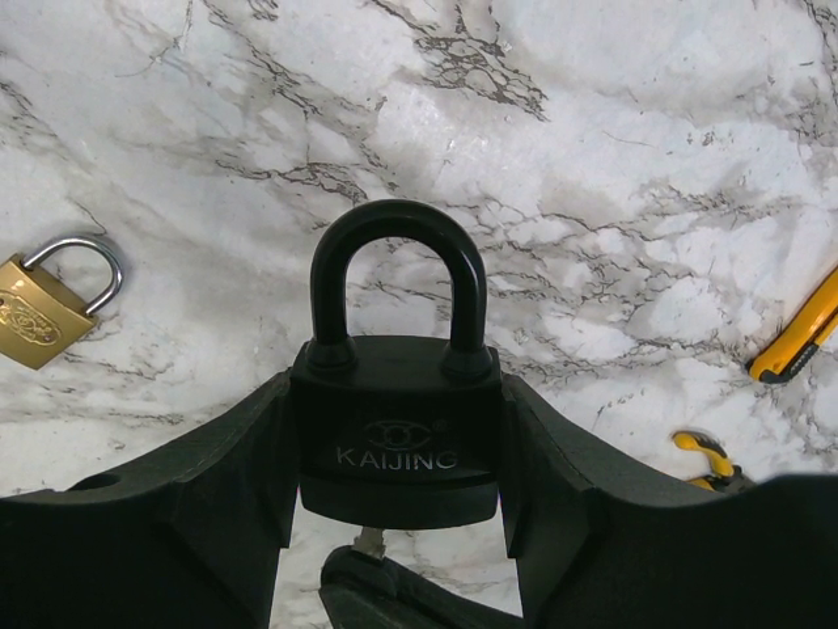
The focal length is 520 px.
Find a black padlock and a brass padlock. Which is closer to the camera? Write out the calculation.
Black padlock: pixel (397, 413), depth ≈ 12.6 cm
Brass padlock: pixel (45, 317), depth ≈ 19.4 cm
Depths: 12.6 < 19.4
Closer to the camera: black padlock
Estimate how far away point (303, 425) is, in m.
0.131
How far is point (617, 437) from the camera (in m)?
0.368
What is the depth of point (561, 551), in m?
0.076
